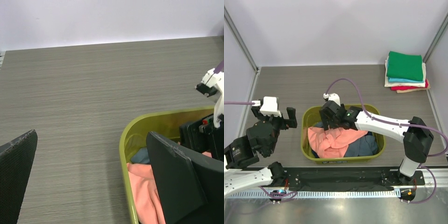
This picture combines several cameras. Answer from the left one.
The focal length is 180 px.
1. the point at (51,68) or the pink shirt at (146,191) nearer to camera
That's the pink shirt at (146,191).
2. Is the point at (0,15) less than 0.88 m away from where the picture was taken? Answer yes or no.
Yes
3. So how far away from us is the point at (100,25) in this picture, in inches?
It's 26.7 in away.
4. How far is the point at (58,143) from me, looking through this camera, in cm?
The depth is 49.2 cm.
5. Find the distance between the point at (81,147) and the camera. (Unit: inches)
The depth is 19.3 in.
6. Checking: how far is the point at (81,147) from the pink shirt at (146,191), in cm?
About 20.2 cm apart.
